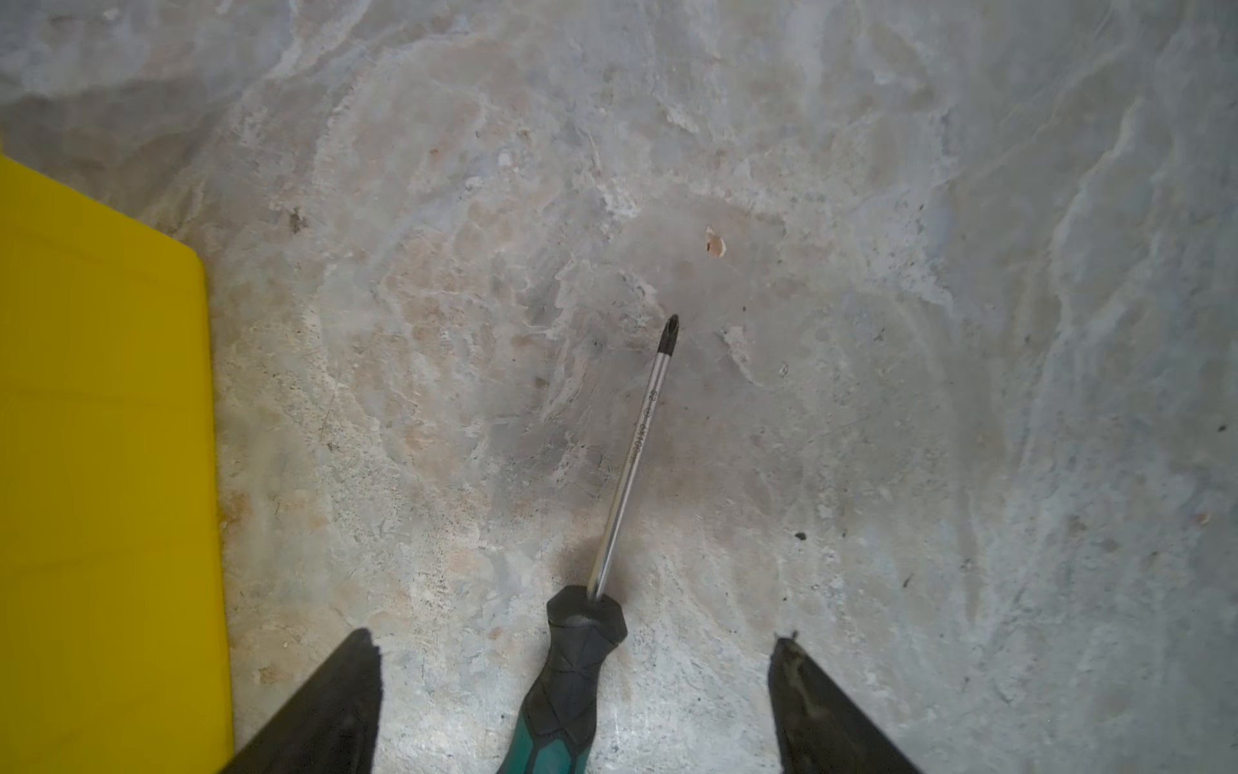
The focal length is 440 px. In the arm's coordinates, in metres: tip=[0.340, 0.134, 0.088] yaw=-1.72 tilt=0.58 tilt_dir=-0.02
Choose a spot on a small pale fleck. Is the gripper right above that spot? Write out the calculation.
Small pale fleck: pixel (717, 243)
Going straight down, the gripper lands at: (612, 574)
Gap right in the picture ≈ 0.042 m
Gap up in the picture ≈ 0.119 m
Picture right, in the arm's axes = (cos(yaw), sin(yaw)) = (cos(-1.72), sin(-1.72)) = (-0.149, -0.989)
Picture up, in the arm's axes = (-sin(yaw), cos(yaw)) = (0.989, -0.149)
Move = gap right × picture right + gap up × picture up = 0.042 × (-0.149, -0.989) + 0.119 × (0.989, -0.149) = (0.111, -0.059) m
Goal = tip + move = (0.340, 0.134) + (0.111, -0.059) = (0.451, 0.075) m
Distance to move = √(0.111² + (-0.059)²) = 0.126 m
Lined up (within 0.02 m)? 0.126 ≥ 0.02, so no
